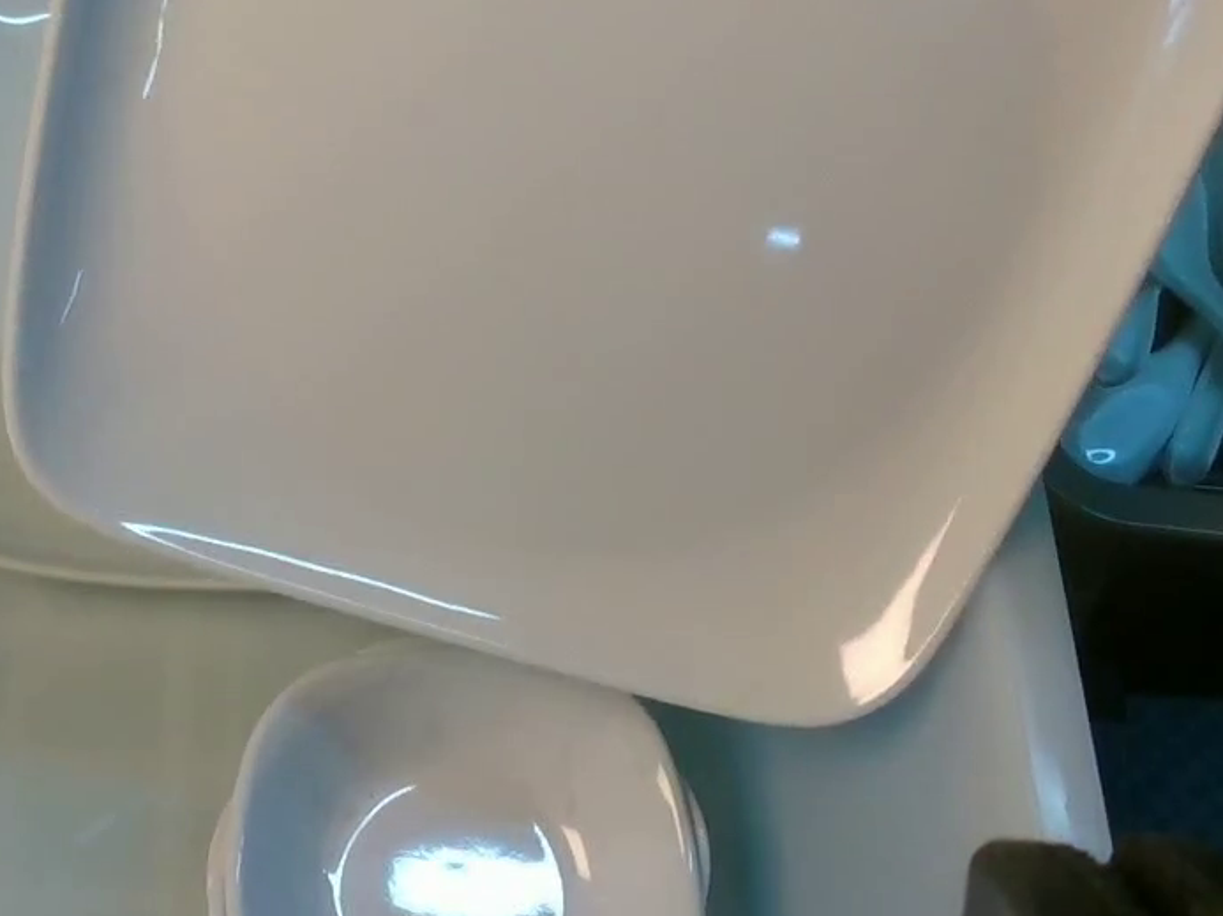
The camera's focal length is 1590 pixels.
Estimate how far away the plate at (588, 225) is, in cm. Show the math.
True size ≈ 24.2 cm
Opposite edges: (13, 312), (1117, 312)
Apparent size = 1117 - 13 = 1104 px
Depth = focal length · true size / apparent size = 1590 · 24.2 / 1104 = 34.9 cm
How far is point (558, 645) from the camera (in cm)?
38.7
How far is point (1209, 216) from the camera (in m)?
0.580
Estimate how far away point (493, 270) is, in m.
0.364
